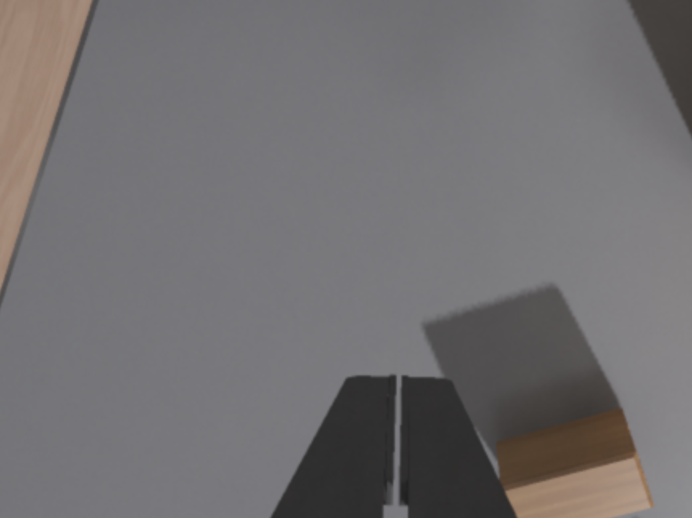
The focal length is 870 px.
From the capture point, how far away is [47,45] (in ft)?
3.551

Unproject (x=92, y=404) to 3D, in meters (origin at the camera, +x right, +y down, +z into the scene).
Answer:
(-0.072, 0.041, 0.256)

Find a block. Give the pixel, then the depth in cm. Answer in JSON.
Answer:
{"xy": [573, 473], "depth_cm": 22.7}

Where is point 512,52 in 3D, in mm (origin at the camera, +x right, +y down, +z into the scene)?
(39, -48, 197)

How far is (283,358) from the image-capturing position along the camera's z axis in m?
0.243

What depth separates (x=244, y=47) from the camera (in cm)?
20.2

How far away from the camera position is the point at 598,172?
0.209m

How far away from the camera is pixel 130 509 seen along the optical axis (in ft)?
0.898

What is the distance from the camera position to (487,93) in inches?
7.95

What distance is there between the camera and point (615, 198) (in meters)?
0.211

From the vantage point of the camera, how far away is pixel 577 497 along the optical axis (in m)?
0.231
